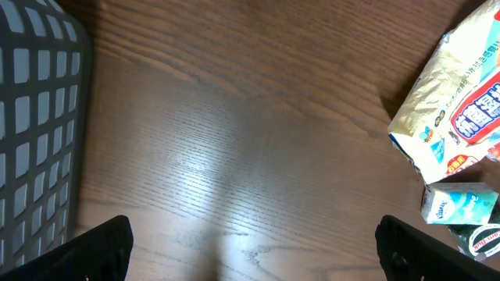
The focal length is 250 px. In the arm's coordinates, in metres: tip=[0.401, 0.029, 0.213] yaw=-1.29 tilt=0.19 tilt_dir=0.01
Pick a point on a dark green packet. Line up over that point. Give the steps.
Dark green packet: at (478, 237)
Going straight down, the gripper lands at: (241, 120)
Offset right in the image ≈ 0.323 m
Offset up in the image ≈ -0.159 m
Image right, in the arm's axes = (cos(yaw), sin(yaw)) = (cos(-1.29), sin(-1.29)) = (0.277, -0.961)
Image up, in the arm's axes = (-sin(yaw), cos(yaw)) = (0.961, 0.277)
Move = offset right × image right + offset up × image up = 0.323 × (0.277, -0.961) + (-0.159) × (0.961, 0.277) = (-0.063, -0.354) m
Target = tip + move = (0.401, 0.029) + (-0.063, -0.354) = (0.338, -0.325) m
Length of the move = √((-0.063)² + (-0.354)²) = 0.360 m
Lined up before moving (within 0.02 m)? 0.360 ≥ 0.02, so no
